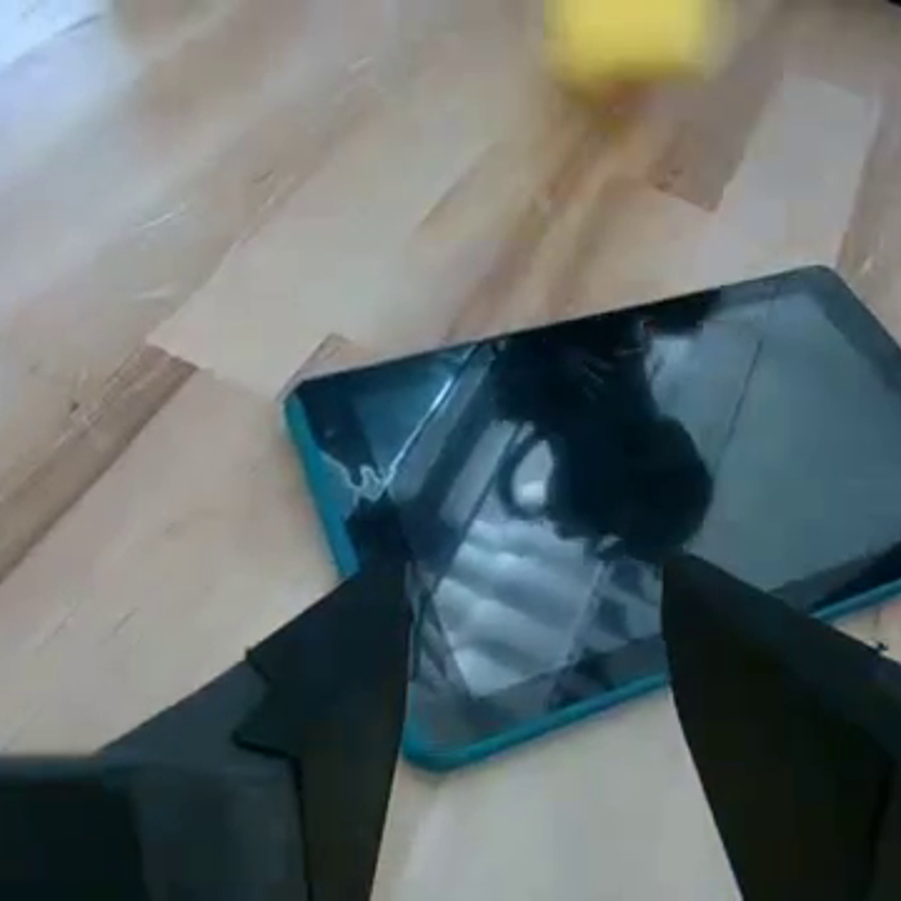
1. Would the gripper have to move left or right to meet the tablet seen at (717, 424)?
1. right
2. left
1
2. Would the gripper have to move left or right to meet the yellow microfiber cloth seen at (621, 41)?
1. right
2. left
1
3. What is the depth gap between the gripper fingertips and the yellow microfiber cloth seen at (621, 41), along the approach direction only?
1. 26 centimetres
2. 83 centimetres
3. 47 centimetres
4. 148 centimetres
1
